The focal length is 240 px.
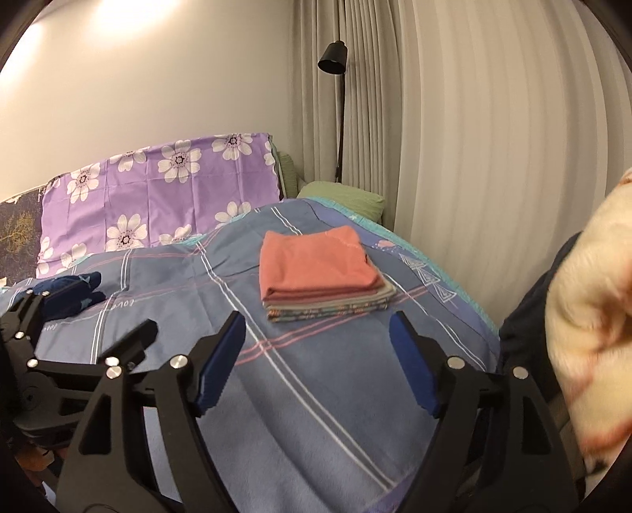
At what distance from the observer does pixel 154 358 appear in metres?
0.29

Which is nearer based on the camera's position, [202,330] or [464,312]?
[202,330]

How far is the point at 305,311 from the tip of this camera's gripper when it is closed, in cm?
26.4

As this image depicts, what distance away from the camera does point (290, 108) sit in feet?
5.04

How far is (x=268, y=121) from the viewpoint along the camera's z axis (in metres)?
1.49

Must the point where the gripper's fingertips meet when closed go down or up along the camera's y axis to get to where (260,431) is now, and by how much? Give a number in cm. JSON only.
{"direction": "down", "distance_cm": 16.7}

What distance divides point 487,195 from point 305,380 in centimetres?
85.1

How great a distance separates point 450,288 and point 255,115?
1.52 meters

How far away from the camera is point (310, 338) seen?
1.127ft

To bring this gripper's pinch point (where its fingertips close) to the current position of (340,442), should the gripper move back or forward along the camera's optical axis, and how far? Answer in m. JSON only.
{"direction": "forward", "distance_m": 0.073}

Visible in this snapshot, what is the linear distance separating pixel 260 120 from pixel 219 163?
497mm

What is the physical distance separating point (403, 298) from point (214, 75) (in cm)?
162.0

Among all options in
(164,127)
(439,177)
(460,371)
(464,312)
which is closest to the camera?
(460,371)

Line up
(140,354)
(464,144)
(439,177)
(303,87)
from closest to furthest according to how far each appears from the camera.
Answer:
(140,354) < (464,144) < (439,177) < (303,87)

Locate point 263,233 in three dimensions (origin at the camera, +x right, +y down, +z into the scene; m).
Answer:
(-0.183, -0.058, 0.827)

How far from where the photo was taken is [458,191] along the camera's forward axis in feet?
2.65

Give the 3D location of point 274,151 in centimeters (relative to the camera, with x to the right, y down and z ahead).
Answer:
(-25.1, -58.9, 135.8)

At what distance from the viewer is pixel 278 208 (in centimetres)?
91.7

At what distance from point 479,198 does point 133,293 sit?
1.14 m

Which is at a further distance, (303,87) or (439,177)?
(303,87)

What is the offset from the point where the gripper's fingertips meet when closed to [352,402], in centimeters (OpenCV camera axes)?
(4.3, 14.9, 12.2)

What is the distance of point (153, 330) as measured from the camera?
0.373 ft

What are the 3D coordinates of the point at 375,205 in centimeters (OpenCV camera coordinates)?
(23.5, -18.1, 94.5)

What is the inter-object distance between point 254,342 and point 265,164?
119.3cm

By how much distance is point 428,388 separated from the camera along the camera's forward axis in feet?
0.22

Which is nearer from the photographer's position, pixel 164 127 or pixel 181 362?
pixel 181 362

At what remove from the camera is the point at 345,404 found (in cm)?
24.8
